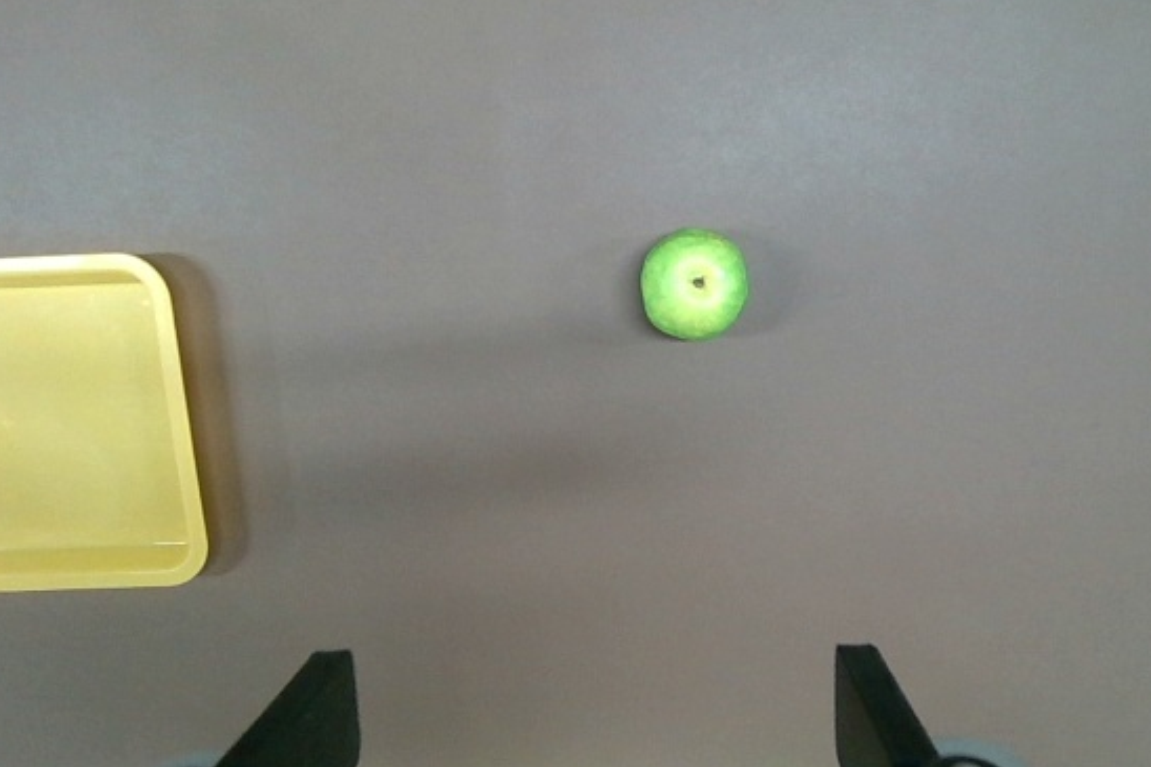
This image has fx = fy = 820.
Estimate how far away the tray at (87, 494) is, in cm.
66.4
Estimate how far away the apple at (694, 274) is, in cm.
55.6
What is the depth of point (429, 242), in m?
0.614
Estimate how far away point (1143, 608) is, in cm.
65.1
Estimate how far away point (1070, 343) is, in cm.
61.1
